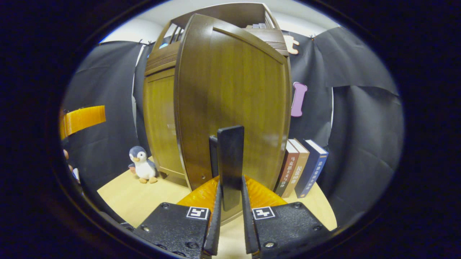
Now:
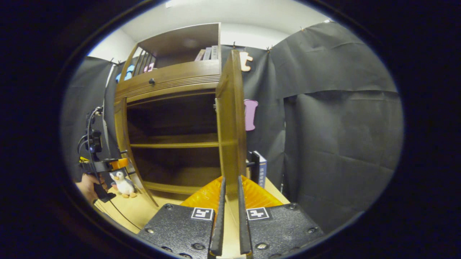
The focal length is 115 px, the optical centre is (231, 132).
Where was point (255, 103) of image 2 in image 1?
[305, 87]
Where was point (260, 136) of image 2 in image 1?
[306, 124]
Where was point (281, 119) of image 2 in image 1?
[328, 110]
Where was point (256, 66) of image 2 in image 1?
[303, 50]
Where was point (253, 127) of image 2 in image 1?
[300, 113]
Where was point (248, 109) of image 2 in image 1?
[297, 93]
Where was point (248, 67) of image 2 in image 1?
[296, 51]
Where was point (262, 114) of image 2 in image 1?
[310, 101]
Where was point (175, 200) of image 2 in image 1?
hidden
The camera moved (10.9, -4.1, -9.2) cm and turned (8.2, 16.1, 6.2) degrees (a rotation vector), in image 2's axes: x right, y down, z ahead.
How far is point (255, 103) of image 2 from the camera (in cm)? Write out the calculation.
Same point in image 1: (305, 87)
Lens distortion: too large to triangulate
Estimated depth: about 102.9 cm
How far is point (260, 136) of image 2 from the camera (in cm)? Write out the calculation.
Same point in image 1: (306, 124)
Lens distortion: too large to triangulate
Estimated depth: about 109.7 cm
